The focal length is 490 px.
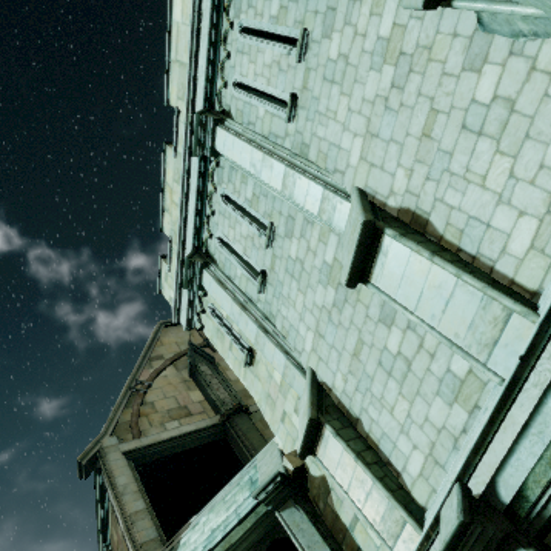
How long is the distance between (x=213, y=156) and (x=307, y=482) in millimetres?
7112

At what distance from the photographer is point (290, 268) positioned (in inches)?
368

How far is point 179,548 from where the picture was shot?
1078 cm

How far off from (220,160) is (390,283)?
6111 mm

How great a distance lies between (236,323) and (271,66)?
5.25 metres

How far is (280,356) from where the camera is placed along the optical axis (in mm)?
9650

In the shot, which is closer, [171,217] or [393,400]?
[393,400]

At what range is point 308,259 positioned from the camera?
28.7ft

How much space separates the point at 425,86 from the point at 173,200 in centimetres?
850

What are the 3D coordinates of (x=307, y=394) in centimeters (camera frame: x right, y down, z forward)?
(52, 209, 848)

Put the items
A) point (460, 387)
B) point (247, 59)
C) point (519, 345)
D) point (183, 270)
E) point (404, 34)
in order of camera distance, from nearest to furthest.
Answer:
1. point (519, 345)
2. point (460, 387)
3. point (404, 34)
4. point (247, 59)
5. point (183, 270)

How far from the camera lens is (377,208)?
6926 mm

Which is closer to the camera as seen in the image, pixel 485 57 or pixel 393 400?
pixel 485 57

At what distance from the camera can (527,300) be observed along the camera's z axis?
16.9ft

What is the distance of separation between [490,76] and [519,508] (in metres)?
4.56

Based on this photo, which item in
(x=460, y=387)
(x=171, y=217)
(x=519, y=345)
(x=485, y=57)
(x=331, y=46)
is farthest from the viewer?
(x=171, y=217)

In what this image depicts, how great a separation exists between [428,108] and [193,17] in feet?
21.7

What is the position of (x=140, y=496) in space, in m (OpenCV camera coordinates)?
(-3.77, 6.17, 13.02)

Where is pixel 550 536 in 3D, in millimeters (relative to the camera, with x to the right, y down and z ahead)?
(2935, 2821, 5343)

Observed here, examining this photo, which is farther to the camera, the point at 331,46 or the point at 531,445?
the point at 331,46

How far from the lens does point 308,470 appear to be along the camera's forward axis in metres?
9.45

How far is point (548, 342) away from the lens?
477cm

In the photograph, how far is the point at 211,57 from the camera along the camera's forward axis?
10.6 meters
